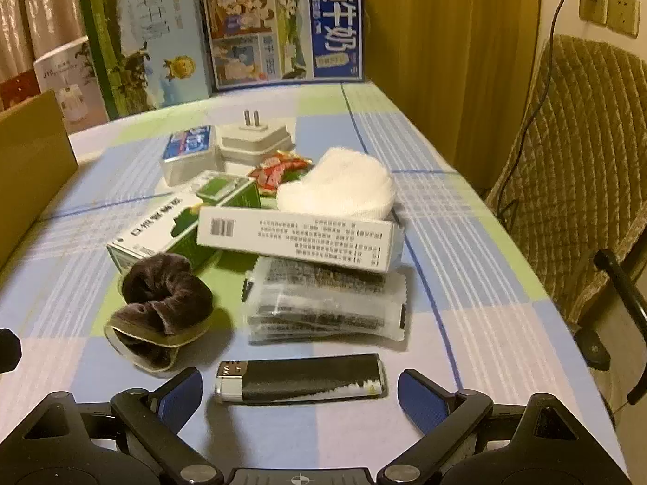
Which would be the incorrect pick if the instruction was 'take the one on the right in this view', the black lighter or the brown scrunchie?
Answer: the brown scrunchie
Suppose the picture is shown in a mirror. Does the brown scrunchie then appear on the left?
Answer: no
